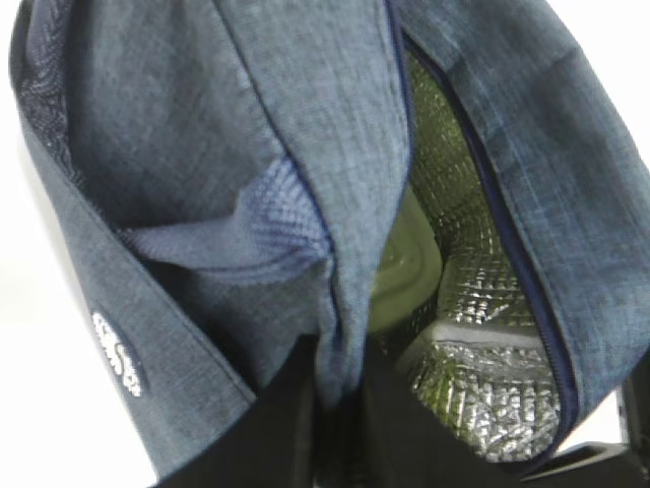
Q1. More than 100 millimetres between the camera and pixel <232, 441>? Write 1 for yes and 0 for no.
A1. 0

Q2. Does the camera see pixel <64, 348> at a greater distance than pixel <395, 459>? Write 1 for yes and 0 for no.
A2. 1

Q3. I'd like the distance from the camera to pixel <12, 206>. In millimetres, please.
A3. 277

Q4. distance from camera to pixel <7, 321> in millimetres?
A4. 256

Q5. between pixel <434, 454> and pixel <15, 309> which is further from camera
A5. pixel <15, 309>

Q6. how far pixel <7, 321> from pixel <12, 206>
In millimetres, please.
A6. 64

